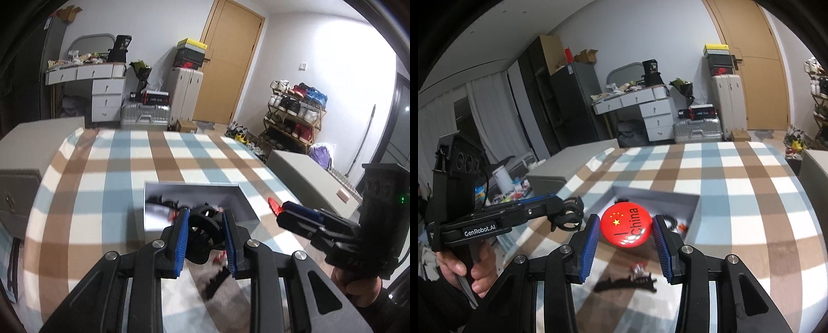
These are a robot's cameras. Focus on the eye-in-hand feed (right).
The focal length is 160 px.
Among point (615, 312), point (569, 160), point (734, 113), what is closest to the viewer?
point (615, 312)

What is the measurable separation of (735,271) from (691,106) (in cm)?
148.9

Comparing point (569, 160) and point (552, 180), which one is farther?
point (569, 160)

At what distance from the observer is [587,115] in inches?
76.61

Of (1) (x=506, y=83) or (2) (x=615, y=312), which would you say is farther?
(1) (x=506, y=83)

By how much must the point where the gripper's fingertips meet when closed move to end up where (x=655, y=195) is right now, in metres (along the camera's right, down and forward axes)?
(0.049, -0.006, 0.146)

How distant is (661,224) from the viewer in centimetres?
10.5

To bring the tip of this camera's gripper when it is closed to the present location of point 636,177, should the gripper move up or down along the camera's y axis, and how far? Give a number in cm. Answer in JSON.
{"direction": "up", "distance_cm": 3.6}

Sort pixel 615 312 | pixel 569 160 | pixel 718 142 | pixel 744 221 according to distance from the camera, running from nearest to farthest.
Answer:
pixel 615 312, pixel 744 221, pixel 718 142, pixel 569 160

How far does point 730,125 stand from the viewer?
129.4 centimetres

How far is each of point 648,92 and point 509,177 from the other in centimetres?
158.3

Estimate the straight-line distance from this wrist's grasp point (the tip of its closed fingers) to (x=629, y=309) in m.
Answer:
0.139

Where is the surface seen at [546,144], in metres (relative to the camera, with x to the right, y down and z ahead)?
(-1.539, -0.648, 2.702)

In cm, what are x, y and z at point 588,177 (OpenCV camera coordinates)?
(-13.9, -0.1, 56.3)

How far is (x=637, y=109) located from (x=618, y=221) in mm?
2183

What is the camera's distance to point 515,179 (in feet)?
3.492

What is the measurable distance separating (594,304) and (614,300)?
0.031 metres

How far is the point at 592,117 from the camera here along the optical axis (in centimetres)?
197.1

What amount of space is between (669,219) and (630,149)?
46.5 centimetres

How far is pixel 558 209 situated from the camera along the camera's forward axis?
157mm

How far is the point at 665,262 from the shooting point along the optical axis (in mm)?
75

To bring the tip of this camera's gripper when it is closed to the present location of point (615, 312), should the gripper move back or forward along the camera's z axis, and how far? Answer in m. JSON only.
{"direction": "forward", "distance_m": 0.025}

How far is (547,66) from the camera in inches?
68.66

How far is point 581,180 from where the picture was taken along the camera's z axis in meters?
0.546

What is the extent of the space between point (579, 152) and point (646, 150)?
33.6cm

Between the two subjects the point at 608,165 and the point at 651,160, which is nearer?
the point at 651,160

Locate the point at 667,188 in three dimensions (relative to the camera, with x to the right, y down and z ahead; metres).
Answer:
(0.098, 0.024, 0.374)
